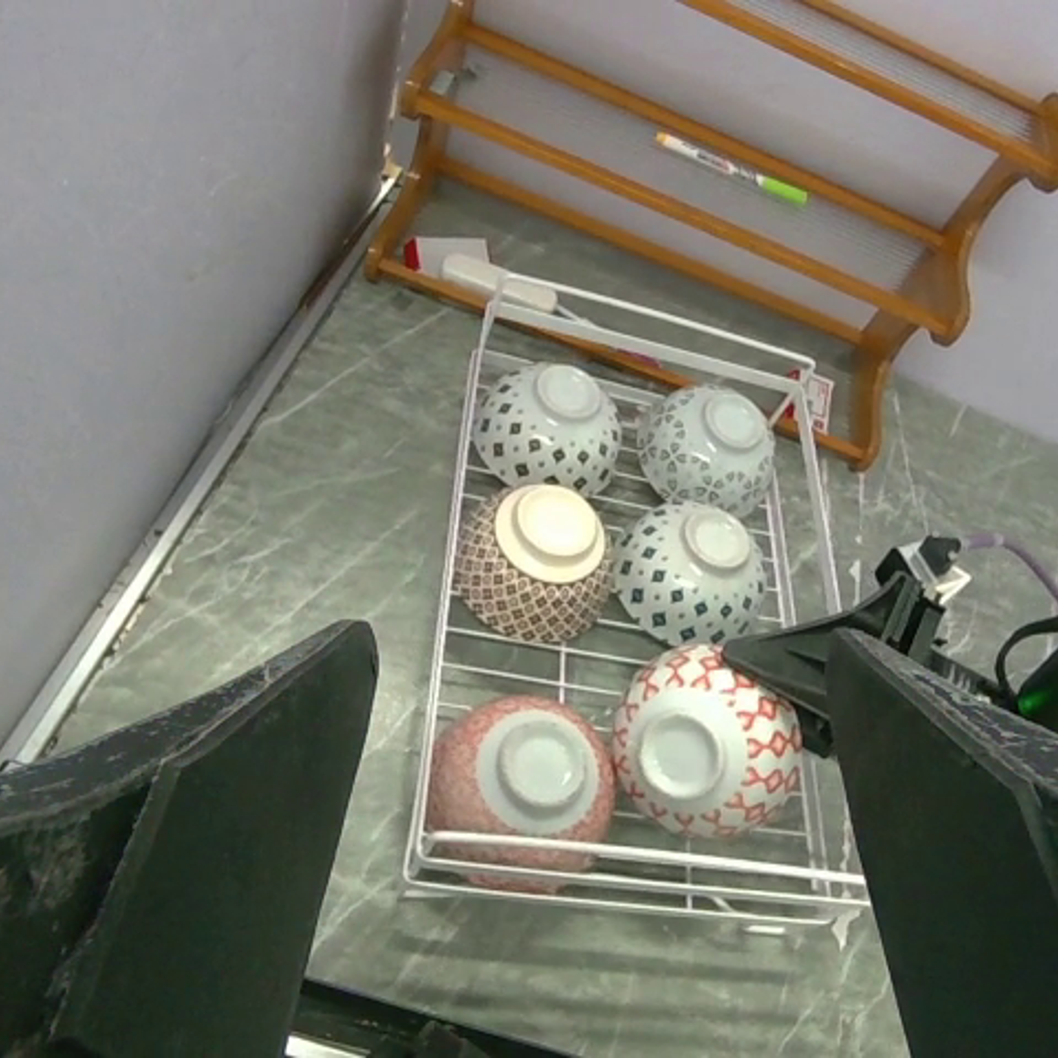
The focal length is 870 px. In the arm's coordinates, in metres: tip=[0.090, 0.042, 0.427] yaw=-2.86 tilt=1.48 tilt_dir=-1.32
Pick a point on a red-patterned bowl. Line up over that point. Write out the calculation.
Red-patterned bowl: pixel (708, 748)
Going straight down, the gripper lands at: (365, 970)
Gap right in the picture: about 0.155 m
Gap up in the picture: about 0.104 m
Picture right, in the arm's axes = (cos(yaw), sin(yaw)) = (cos(-2.86), sin(-2.86)) = (-0.961, -0.278)
Picture up, in the arm's axes = (-sin(yaw), cos(yaw)) = (0.278, -0.961)
Move = gap right * picture right + gap up * picture up = 0.155 * (-0.961, -0.278) + 0.104 * (0.278, -0.961) = (-0.120, -0.143) m
Goal = tip + move = (0.090, 0.042) + (-0.120, -0.143) = (-0.030, -0.101) m
Distance to move = sqrt((-0.120)^2 + (-0.143)^2) = 0.187 m
Already lined up (within 0.02 m)? 0.187 >= 0.02, so no
